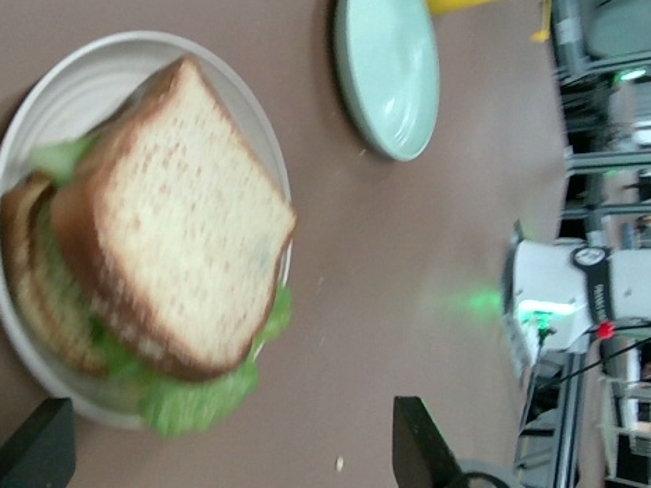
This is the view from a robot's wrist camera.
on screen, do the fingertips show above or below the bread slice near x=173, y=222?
below
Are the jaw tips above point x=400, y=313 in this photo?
no
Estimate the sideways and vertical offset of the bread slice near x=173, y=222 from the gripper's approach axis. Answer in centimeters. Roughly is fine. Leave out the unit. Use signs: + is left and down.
[3, -5]
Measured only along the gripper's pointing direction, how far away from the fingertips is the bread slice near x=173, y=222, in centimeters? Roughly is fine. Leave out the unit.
7
